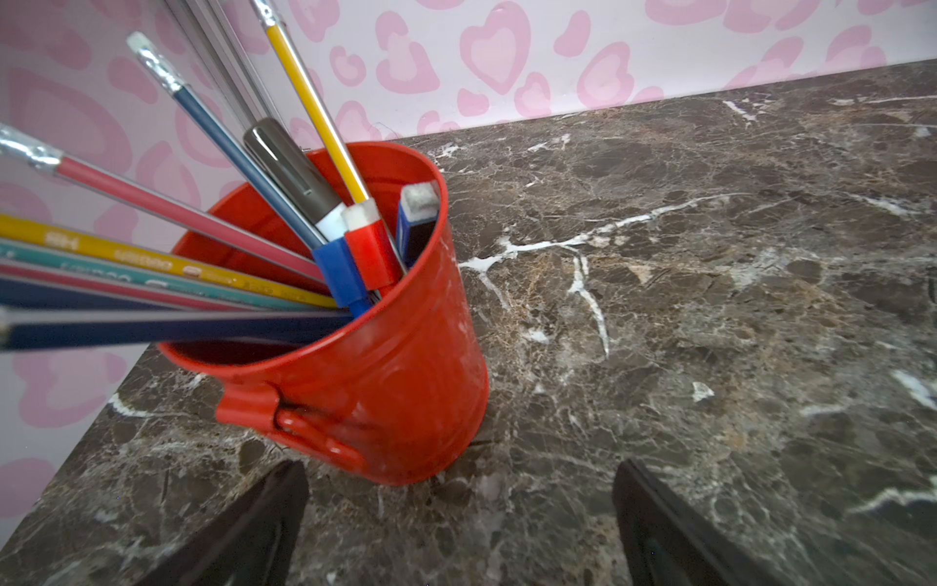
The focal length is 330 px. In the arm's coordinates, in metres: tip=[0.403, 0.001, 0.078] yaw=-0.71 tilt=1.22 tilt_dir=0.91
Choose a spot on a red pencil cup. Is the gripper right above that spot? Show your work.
Red pencil cup: pixel (376, 399)
Spot straight below the gripper: (479, 523)
Error right in the image ≈ -0.022 m
Error up in the image ≈ 0.017 m
Image right, in the arm's axes = (cos(yaw), sin(yaw)) = (cos(-0.71), sin(-0.71)) = (0.758, -0.652)
Image up, in the arm's axes = (-sin(yaw), cos(yaw)) = (0.652, 0.758)
Move = error right × image right + error up × image up = -0.022 × (0.758, -0.652) + 0.017 × (0.652, 0.758) = (-0.006, 0.027) m
New position = tip + move = (0.403, 0.001) + (-0.006, 0.027) = (0.397, 0.028) m
Distance to move = √((-0.006)² + 0.027²) = 0.028 m
Lined up (within 0.02 m)? 0.028 ≥ 0.02, so no
